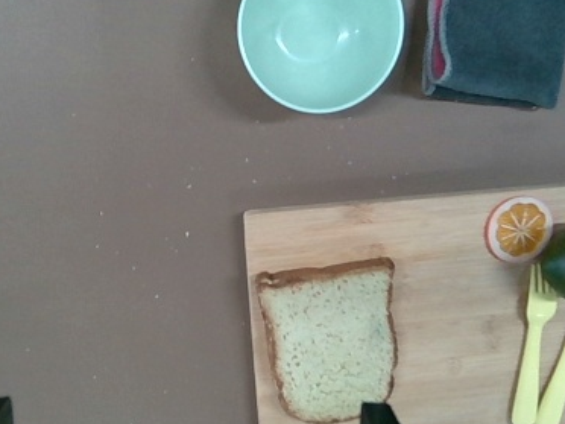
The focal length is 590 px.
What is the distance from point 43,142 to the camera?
463 millimetres

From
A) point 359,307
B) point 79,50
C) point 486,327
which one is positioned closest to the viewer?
point 79,50

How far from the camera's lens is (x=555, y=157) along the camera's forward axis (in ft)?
1.713

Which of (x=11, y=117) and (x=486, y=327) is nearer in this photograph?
(x=11, y=117)

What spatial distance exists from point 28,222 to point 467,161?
1.230 feet

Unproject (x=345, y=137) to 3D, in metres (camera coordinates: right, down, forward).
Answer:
(0.051, -0.062, 0.496)

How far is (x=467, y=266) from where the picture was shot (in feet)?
1.709

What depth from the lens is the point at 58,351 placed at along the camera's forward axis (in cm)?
50.7

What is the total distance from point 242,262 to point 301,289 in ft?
0.193

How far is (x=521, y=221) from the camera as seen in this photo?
0.514 meters

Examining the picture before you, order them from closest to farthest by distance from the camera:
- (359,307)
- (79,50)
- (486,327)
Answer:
(79,50) < (359,307) < (486,327)

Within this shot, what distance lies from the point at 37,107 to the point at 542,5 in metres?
0.408

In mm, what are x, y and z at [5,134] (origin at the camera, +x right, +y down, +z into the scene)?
(-225, -63, 458)

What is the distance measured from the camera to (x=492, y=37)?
18.39 inches

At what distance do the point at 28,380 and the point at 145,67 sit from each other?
0.296 meters

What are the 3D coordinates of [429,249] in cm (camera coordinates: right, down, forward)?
(12.3, 3.2, 51.3)

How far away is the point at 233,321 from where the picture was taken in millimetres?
522

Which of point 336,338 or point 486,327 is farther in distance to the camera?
point 486,327

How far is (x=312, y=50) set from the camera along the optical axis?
463 mm

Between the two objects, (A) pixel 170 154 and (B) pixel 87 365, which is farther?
(B) pixel 87 365

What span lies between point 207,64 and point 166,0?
5.8 centimetres

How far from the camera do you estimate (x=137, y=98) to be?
46.5 cm

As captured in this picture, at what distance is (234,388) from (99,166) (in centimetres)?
23.4
